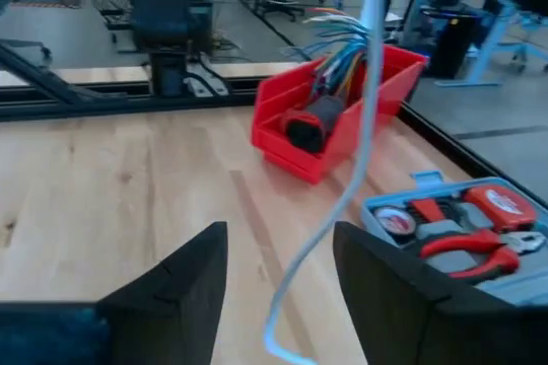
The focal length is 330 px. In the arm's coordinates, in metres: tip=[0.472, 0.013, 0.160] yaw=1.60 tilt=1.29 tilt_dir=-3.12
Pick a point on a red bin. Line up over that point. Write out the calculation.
Red bin: pixel (284, 90)
Where the gripper would land: below the image
Error right in the image: about 0.029 m
Error up in the image: about 0.306 m
Image right, in the arm's axes = (cos(yaw), sin(yaw)) = (cos(1.60), sin(1.60)) = (-0.029, 1.000)
Image up, in the arm's axes = (-sin(yaw), cos(yaw)) = (-1.000, -0.029)
Move = error right * image right + error up * image up = 0.029 * (-0.029, 1.000) + 0.306 * (-1.000, -0.029) = (-0.307, 0.020) m
Target = tip + move = (0.472, 0.013) + (-0.307, 0.020) = (0.165, 0.033) m
Length of the move = sqrt((-0.307)^2 + 0.020^2) = 0.308 m
Already lined up (within 0.02 m)? 0.308 >= 0.02, so no
